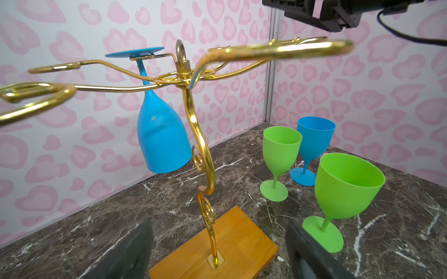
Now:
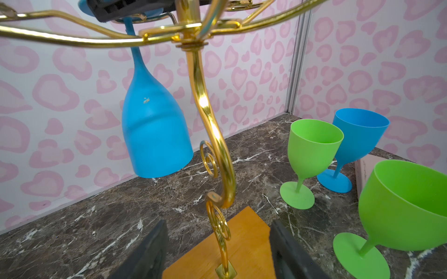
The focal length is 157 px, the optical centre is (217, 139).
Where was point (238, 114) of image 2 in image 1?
[222, 125]
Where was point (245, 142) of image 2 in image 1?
[229, 149]
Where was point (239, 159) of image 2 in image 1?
[224, 164]
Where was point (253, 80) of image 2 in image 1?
[233, 94]
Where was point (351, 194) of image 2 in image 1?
hidden
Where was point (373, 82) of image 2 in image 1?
[329, 95]
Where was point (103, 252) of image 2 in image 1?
[104, 255]
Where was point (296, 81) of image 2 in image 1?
[271, 94]
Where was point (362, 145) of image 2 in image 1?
[319, 145]
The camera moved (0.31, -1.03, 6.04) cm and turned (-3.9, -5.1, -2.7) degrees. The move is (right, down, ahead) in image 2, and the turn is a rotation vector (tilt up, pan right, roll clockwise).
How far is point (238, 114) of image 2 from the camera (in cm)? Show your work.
In image 1: (222, 125)
Lens distortion: small
Corrected for the turn = (222, 125) rotated by (3.9, 5.1, 2.7) degrees = (237, 115)
Disparity in x = 237 − 238 = -1 px, too small to triangulate
Depth by eye ≈ 63.3 cm
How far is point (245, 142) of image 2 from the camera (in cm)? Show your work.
In image 1: (229, 149)
Lens distortion: small
Corrected for the turn = (229, 149) rotated by (3.9, 5.1, 2.7) degrees = (243, 139)
Disparity in y = 139 − 142 = -3 px, too small to triangulate
Depth by eye ≈ 56.2 cm
